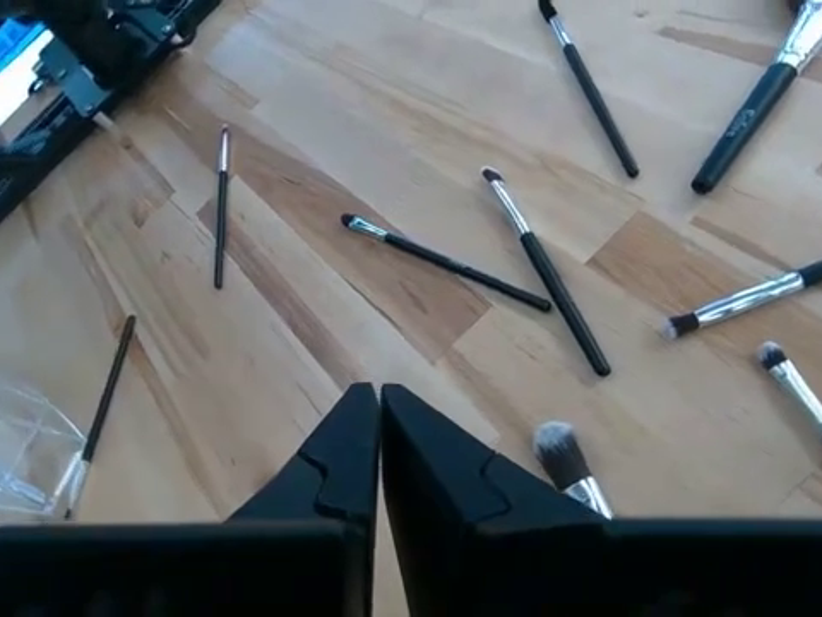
- jaw alignment to the thin makeup brush @ (620, 153): right 13.8 cm; up 3.1 cm
- side offset from the gripper to the dark handle @ (780, 76): right 20.0 cm
- the dark handle @ (780, 76) offset from fingertips along pointing direction: 18.4 cm
- TCP to the thin makeup brush @ (620, 153) along tool axis: 19.9 cm
- Camera frame vertical offset sign from the tool axis for the dark handle @ (780, 76): up
